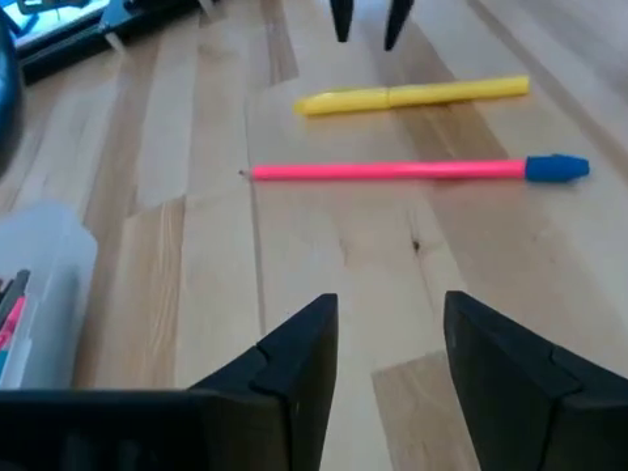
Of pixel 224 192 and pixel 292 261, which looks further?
pixel 224 192

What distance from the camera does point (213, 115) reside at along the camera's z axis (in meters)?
0.32

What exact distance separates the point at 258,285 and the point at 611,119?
0.18 metres

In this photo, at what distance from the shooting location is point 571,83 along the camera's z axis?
207 mm

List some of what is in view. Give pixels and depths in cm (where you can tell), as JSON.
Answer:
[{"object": "clear box", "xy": [13, 283]}, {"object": "pink pen", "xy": [411, 169], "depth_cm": 20.9}, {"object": "yellow pen", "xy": [411, 96], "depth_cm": 24.0}]

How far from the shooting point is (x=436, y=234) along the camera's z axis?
18.5 centimetres

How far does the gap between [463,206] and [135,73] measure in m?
0.36

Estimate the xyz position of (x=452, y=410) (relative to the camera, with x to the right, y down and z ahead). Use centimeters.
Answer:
(4.8, 6.0, 14.1)

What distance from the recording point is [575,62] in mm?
215

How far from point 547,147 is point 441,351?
0.365 ft

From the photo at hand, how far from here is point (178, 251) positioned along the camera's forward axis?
245 millimetres

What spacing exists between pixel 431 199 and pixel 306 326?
13.3 cm

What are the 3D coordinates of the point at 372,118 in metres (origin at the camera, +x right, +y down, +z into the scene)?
(0.035, -0.070, 0.250)

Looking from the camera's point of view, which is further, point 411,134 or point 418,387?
point 411,134

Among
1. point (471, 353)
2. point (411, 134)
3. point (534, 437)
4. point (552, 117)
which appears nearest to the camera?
point (534, 437)

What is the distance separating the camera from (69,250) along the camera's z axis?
0.26 m

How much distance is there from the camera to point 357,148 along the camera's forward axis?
0.24 m

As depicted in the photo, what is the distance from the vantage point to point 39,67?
0.51 m
